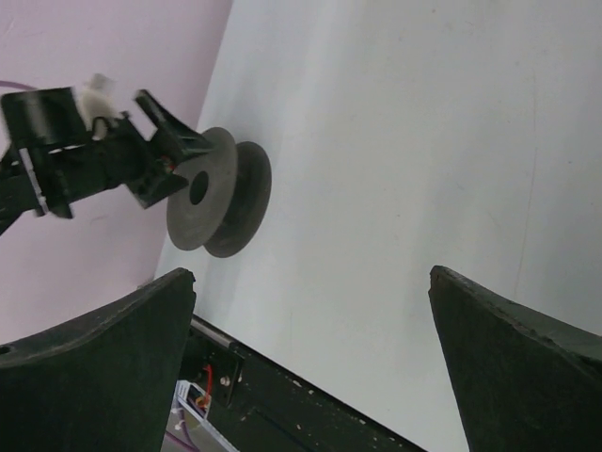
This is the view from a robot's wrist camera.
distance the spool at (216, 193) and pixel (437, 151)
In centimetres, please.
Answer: 31.5 centimetres
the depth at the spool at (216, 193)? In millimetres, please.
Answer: 585 millimetres
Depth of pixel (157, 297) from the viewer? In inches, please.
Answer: 4.5 inches
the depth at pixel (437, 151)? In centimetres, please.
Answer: 41.2 centimetres
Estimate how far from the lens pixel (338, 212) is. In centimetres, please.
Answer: 49.5 centimetres
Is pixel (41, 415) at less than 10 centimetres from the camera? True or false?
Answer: true
